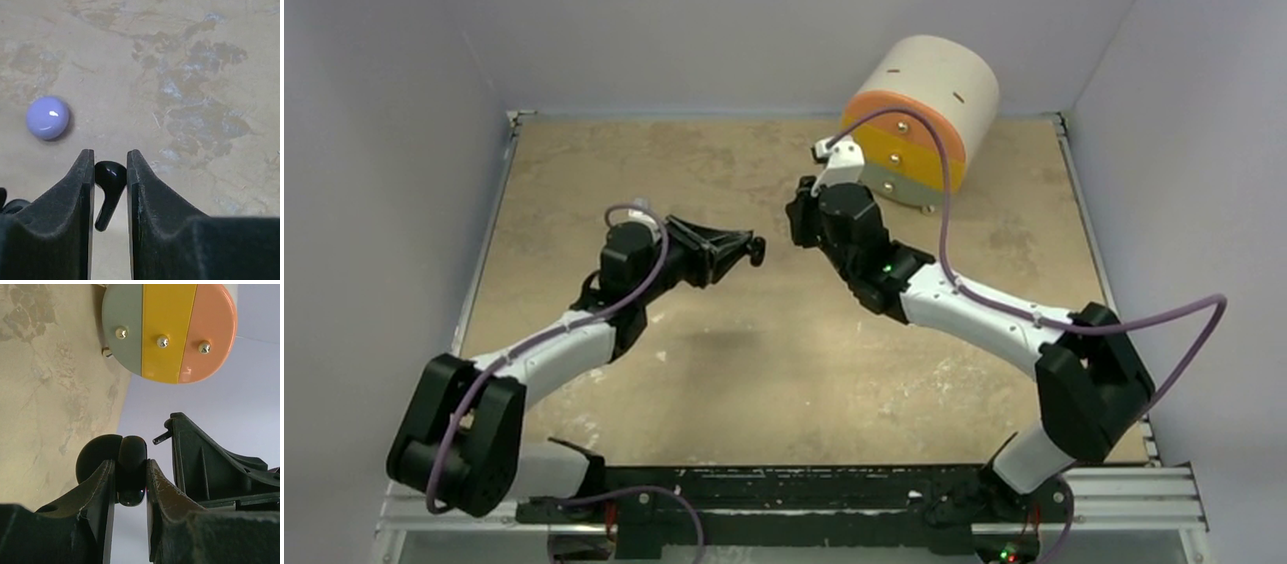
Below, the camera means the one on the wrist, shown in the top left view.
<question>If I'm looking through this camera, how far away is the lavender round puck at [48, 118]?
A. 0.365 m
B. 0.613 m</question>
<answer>A</answer>
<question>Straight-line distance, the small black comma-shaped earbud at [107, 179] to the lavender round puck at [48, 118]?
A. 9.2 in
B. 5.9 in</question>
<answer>A</answer>
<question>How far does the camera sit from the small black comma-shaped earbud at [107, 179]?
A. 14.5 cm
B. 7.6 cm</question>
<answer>A</answer>
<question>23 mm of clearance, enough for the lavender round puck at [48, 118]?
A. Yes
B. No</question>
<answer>B</answer>
